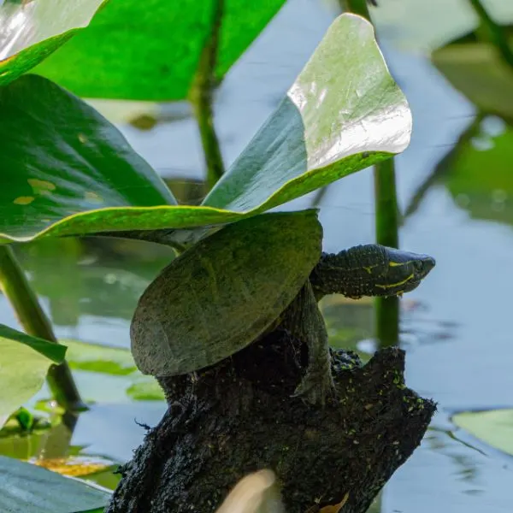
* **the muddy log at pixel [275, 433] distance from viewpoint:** 81.2 cm
